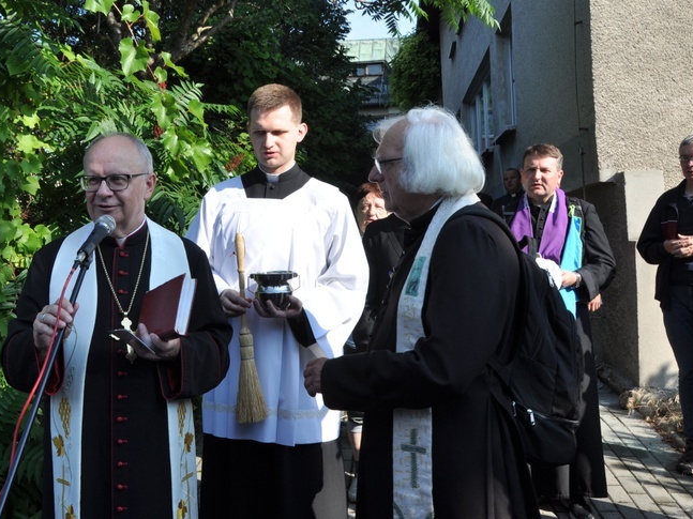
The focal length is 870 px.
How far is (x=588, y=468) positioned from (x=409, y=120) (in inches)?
138

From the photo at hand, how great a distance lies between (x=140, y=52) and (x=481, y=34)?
44.9ft

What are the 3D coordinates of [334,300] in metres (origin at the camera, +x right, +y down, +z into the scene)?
(-0.06, 0.20, 4.30)

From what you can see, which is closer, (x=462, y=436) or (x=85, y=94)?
(x=462, y=436)

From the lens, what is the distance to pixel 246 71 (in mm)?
13693

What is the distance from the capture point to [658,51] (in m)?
8.84

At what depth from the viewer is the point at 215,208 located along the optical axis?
452 centimetres

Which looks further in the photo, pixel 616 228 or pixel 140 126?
pixel 616 228

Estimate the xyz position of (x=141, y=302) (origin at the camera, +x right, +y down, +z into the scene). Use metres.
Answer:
(-0.79, 0.16, 3.33)

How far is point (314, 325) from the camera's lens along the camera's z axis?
13.8ft

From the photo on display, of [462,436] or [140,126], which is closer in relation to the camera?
[462,436]

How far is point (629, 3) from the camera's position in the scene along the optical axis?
8.95m

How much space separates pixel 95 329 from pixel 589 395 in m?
3.48

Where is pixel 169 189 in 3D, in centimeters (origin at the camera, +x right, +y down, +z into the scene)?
(-108, -43, 529)

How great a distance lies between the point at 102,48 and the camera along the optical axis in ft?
24.6

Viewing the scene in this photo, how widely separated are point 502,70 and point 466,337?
1385cm

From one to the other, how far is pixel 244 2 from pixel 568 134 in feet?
13.4

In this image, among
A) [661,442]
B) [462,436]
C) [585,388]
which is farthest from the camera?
[661,442]

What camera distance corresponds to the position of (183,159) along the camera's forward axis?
5.05m

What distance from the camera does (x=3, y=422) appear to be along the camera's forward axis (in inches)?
185

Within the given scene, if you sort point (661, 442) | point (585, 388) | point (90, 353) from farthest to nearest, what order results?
point (661, 442)
point (585, 388)
point (90, 353)

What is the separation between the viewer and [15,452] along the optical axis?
7.61 feet

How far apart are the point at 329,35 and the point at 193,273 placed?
56.9ft
